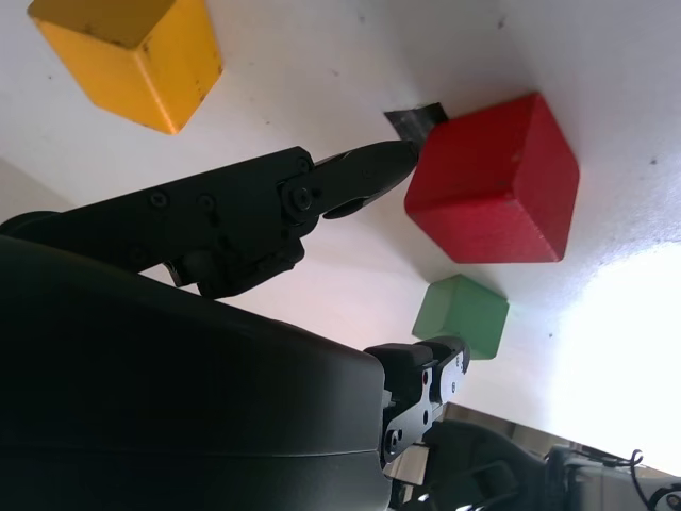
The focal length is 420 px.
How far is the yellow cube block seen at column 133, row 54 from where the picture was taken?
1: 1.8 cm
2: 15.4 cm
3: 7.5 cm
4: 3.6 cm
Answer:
2
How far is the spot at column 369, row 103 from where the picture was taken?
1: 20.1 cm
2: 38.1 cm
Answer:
1
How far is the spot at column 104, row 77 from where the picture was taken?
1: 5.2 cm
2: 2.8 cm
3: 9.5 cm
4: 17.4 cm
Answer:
4
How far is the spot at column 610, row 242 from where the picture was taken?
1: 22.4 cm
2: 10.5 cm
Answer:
1
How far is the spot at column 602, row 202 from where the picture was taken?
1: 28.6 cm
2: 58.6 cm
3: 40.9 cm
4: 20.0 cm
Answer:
4
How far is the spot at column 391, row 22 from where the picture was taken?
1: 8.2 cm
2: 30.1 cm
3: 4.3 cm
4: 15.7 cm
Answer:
4
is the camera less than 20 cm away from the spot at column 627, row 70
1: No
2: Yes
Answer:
2
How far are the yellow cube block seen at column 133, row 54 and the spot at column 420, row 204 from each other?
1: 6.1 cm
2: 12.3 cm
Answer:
2
